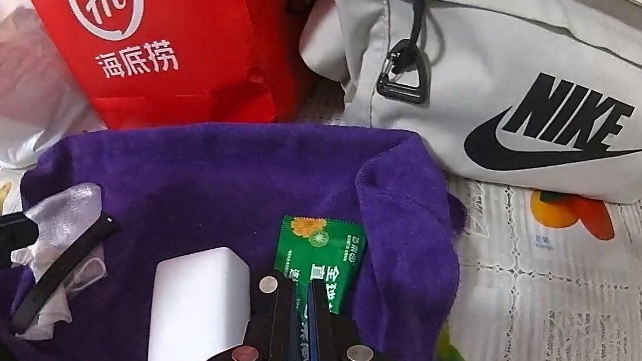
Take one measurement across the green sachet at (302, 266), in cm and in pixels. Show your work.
Real span ≈ 5.0 cm
Opposite edges: (274, 263), (356, 274)
Span in pixels = √((356 - 274)² + (274 - 263)²) = 83 px
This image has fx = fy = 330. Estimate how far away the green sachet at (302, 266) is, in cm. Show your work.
Depth = focal length × real span / span in pixels = 330 × 5.0 / 83 = 19.9 cm
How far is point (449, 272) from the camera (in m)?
0.153
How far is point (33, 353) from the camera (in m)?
0.165
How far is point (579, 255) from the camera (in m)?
0.170
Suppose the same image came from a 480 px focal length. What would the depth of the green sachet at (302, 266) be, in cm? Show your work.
Depth = focal length × real span / span in pixels = 480 × 5.0 / 83 = 28.9 cm
